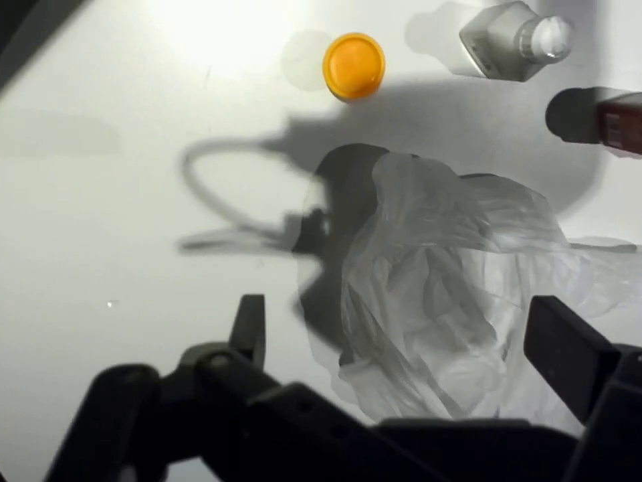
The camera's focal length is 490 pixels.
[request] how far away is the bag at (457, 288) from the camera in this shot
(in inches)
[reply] 19.7
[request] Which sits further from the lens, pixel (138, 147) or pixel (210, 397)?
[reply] pixel (138, 147)
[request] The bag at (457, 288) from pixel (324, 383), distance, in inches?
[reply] 7.8
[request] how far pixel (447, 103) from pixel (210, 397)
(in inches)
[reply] 16.8
